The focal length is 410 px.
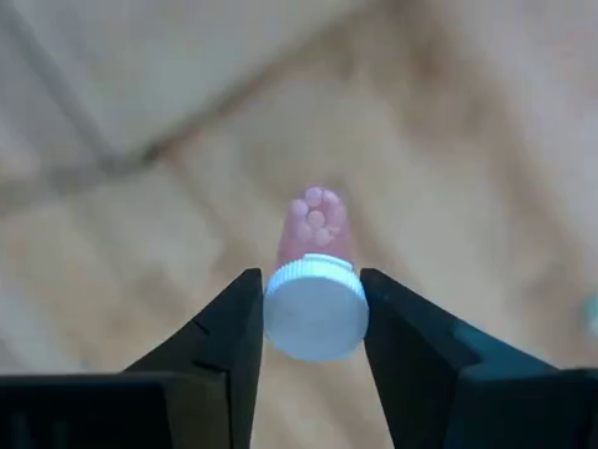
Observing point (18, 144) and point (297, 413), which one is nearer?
point (18, 144)

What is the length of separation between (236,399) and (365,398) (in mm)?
253

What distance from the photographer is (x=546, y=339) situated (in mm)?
280

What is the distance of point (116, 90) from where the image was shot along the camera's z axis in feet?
0.803

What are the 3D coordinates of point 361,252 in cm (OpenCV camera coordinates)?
(4.1, 1.8, 27.0)

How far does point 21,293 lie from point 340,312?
0.917ft

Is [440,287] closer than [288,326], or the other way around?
[288,326]

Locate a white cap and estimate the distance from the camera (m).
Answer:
(314,297), 0.096 m

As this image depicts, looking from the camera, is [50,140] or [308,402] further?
[308,402]

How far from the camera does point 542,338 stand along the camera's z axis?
0.280m

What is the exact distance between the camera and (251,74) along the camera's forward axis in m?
0.240

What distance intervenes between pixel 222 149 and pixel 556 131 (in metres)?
0.203

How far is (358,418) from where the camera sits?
0.298 m

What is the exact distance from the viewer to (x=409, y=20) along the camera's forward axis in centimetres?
23.0

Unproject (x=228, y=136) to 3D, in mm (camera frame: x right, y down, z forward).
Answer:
(-44, -54, 251)

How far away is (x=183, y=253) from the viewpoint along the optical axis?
27.1cm

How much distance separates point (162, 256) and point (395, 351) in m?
0.218

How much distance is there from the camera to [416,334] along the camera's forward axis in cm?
7.5
